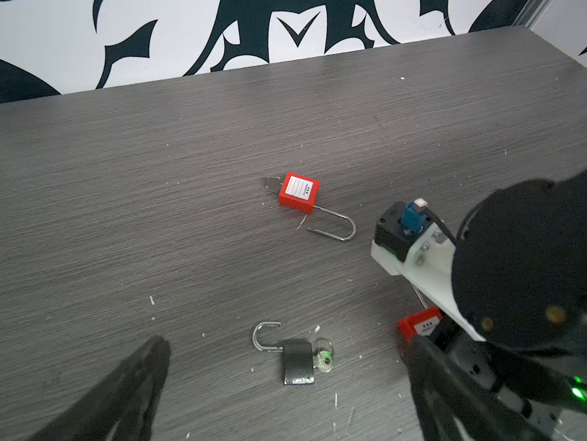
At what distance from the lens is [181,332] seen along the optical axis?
0.822ft

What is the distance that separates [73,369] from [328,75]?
538mm

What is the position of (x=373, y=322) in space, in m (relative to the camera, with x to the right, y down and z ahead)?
(0.083, 0.099, 0.266)

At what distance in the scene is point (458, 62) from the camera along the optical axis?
1.688 feet

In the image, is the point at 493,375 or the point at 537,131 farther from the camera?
the point at 537,131

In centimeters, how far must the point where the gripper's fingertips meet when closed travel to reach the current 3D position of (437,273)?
12.7

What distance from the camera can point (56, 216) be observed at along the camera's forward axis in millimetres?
303

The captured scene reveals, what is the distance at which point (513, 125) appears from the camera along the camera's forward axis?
16.74 inches

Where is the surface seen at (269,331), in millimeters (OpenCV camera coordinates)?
(-25, 106, 256)

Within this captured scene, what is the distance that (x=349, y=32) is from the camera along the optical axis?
0.509 meters

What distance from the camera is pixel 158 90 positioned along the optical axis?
426mm

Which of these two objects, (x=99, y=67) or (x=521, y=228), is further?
(x=99, y=67)

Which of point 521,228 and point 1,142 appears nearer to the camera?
point 521,228

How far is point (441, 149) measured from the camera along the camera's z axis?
0.390m

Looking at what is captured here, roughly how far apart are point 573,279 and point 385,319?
212 millimetres

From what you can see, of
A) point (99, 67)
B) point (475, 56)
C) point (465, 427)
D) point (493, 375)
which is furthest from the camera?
point (475, 56)

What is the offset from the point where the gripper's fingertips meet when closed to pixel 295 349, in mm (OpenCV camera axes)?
(6, 67, 144)

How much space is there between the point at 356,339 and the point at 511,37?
74.6 centimetres

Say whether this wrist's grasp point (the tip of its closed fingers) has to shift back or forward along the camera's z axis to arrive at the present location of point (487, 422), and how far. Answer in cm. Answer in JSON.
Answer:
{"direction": "back", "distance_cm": 3.3}

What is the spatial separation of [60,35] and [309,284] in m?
0.515

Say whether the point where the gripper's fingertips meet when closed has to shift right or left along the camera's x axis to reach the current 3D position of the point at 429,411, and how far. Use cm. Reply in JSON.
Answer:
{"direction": "right", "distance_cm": 4.9}

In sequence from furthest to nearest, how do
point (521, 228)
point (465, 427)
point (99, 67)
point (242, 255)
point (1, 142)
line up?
1. point (99, 67)
2. point (1, 142)
3. point (242, 255)
4. point (521, 228)
5. point (465, 427)

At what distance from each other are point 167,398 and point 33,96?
0.525 m

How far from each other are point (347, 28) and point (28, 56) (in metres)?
0.565

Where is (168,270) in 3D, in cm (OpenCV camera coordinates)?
(-14.4, 5.3, 27.9)

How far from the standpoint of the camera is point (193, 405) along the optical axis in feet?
0.736

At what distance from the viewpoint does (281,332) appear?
0.842ft
